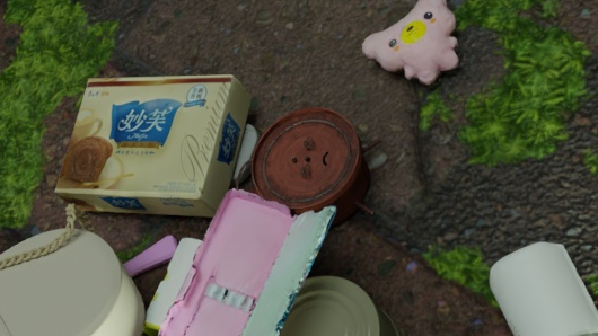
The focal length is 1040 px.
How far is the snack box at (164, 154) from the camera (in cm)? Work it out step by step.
Endpoints: (66, 151), (250, 152)
Physical size: about 21.2 cm
Size in the image = sqrt((250 - 66)^2 + (152 - 151)^2) = 184 px
Distance = focal length * physical size / size in the image = 1040 * 21.2 / 184 = 119.8 cm
